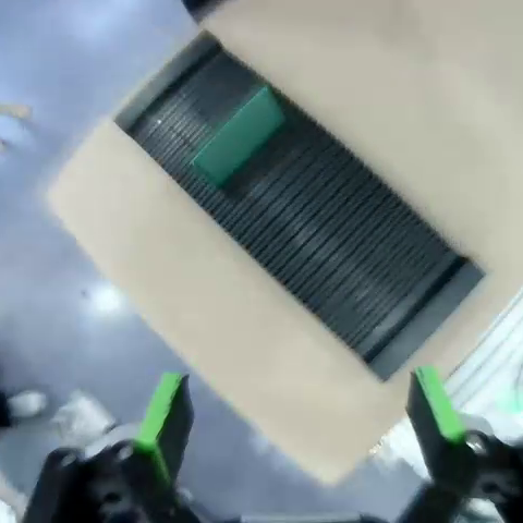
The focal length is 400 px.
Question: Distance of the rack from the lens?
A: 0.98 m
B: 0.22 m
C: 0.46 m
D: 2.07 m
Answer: C

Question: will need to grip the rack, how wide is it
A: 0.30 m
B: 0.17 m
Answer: B

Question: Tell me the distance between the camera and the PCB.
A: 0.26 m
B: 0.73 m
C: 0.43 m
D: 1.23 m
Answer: C

